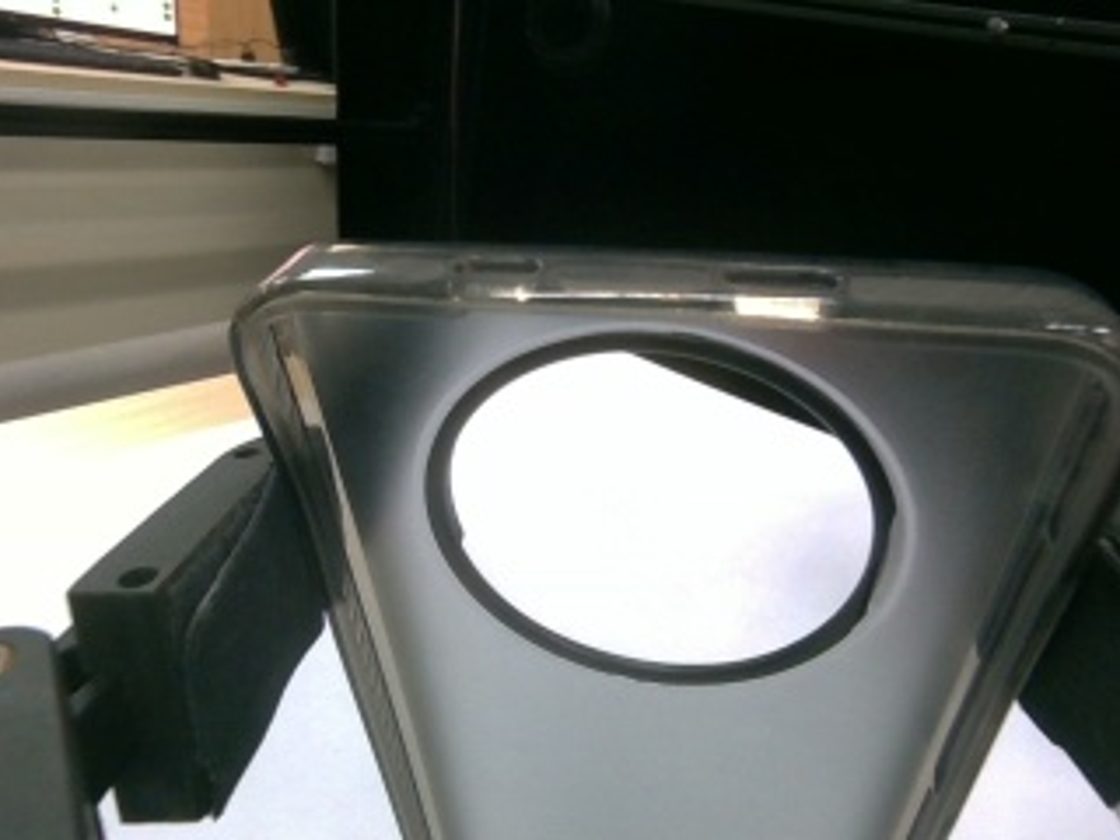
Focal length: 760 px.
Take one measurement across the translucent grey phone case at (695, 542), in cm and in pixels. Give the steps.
Actual size ≈ 7.3 cm
Endpoints: (320, 542), (1083, 542)
Size in pixels = 1083 - 320 = 763 px
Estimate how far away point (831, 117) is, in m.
1.154
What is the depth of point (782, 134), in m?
1.211
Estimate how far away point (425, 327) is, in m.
0.068
